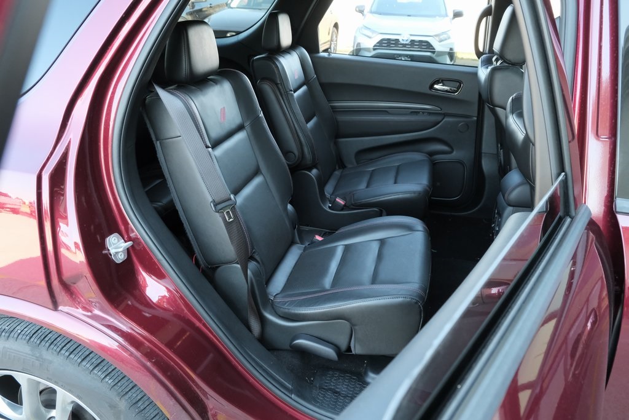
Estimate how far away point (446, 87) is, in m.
2.256
